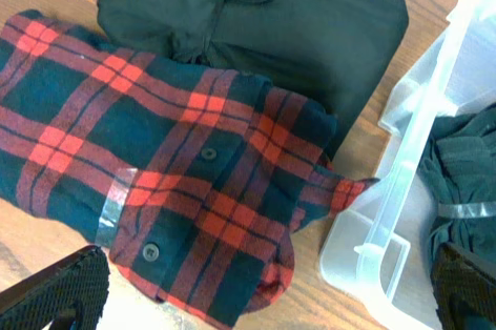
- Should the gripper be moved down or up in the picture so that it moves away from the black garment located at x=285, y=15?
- Down.
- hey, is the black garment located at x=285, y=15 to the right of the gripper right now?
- Yes.
